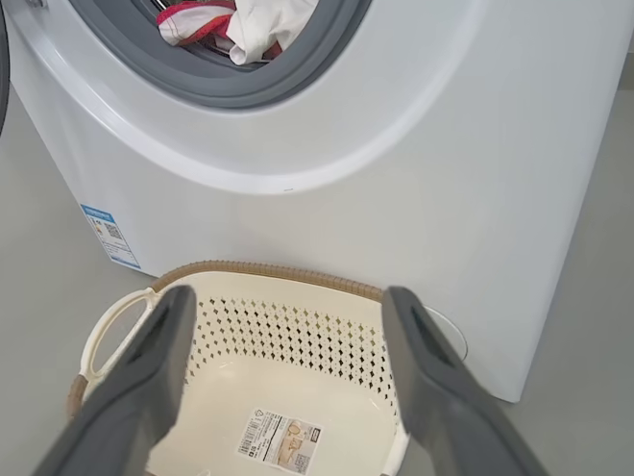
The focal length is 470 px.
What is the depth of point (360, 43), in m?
0.32
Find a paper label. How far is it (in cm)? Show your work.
Position in the image: (280, 438)
Endpoints: (245, 429), (313, 452)
Apparent size = sqrt((313 - 245)**2 + (452 - 429)**2) = 72 px
Actual size ~ 8.3 cm
Depth = focal length * actual size / apparent size = 470 * 8.3 / 72 = 54.2 cm
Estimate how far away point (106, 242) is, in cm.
68.1
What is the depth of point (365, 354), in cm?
48.8
